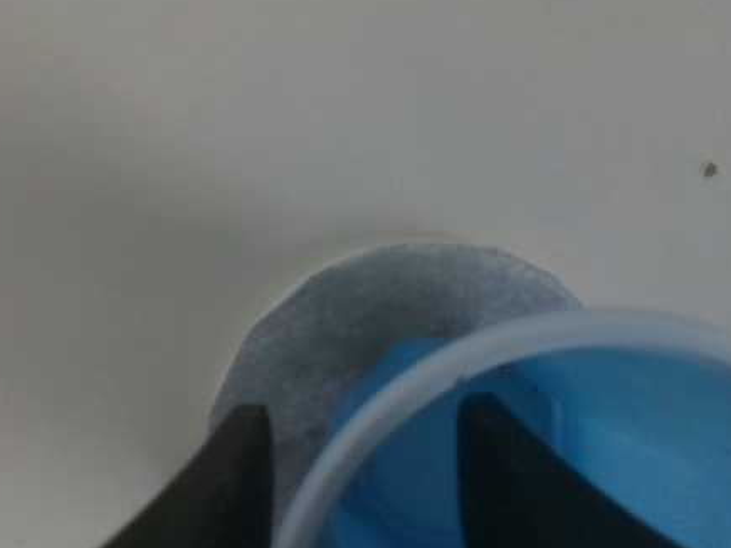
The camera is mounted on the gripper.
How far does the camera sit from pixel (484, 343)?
15.1 centimeters
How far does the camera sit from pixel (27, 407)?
14.7 centimeters
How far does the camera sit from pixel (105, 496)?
14.8 centimeters
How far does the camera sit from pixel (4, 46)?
14.7 centimeters
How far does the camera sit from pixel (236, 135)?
15.3 centimeters
